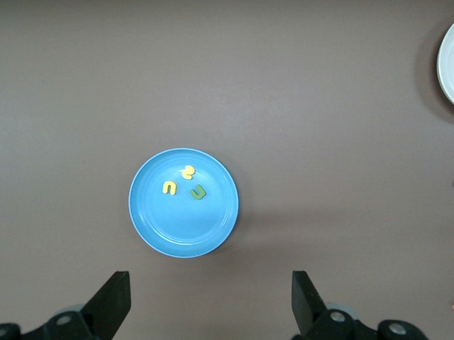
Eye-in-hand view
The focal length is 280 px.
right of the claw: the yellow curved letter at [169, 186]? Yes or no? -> no
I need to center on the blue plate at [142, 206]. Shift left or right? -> left
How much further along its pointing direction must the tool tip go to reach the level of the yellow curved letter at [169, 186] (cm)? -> 34.3 centimeters
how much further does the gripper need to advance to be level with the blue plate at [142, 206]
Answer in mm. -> 341 millimeters
